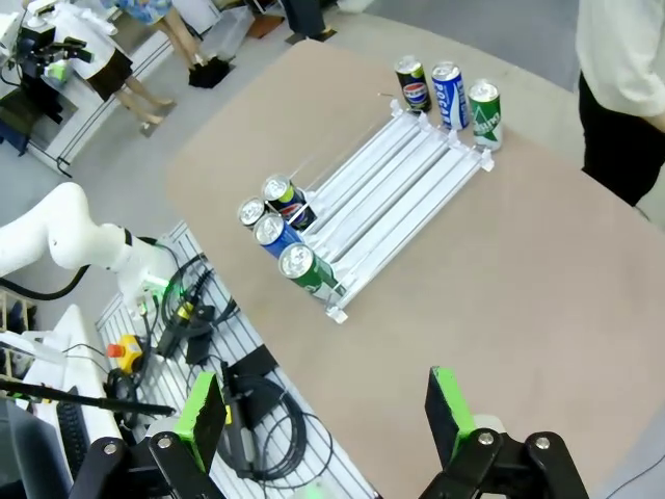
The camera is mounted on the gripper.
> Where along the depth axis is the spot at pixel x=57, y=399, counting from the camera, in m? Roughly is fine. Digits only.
0.48
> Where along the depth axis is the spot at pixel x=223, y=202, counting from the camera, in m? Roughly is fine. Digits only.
0.83
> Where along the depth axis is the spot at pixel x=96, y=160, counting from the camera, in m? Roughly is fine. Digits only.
3.08
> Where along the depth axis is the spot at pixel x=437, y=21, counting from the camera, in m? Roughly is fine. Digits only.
2.11
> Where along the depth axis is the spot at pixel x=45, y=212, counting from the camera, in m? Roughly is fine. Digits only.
0.64
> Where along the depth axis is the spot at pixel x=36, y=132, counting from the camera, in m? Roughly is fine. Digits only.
2.87
